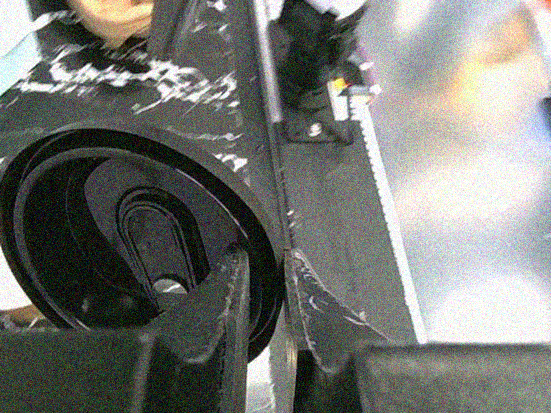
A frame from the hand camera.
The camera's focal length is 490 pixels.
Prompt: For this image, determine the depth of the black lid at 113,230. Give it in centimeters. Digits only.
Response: 15.3

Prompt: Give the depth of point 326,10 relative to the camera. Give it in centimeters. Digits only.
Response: 49.1

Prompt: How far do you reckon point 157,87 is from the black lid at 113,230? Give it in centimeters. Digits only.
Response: 46.6

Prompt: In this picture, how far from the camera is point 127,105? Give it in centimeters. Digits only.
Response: 56.2

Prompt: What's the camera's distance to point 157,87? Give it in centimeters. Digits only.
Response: 58.3

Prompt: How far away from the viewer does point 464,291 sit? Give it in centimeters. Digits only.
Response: 55.4

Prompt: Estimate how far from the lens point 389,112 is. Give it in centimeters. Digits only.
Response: 65.1

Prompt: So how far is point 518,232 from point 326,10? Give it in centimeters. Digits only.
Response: 36.6

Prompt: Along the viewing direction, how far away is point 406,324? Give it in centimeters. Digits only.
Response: 51.8

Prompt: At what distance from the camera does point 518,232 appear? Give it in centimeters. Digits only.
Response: 61.2

